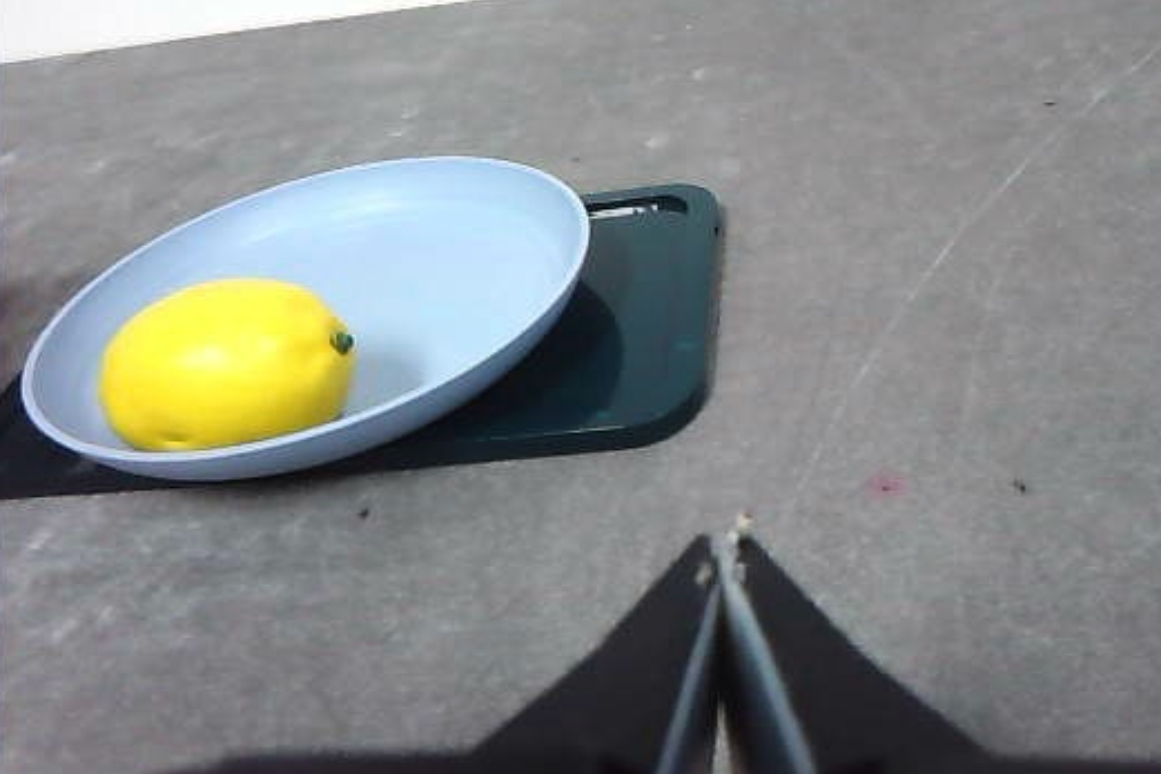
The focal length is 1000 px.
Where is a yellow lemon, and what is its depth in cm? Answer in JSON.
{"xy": [237, 360], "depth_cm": 29.3}
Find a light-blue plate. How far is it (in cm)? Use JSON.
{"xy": [449, 259], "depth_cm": 40.9}
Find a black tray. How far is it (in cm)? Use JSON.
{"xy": [618, 375], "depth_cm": 34.1}
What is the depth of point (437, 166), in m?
0.439
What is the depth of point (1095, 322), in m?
0.335
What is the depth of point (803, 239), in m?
0.406
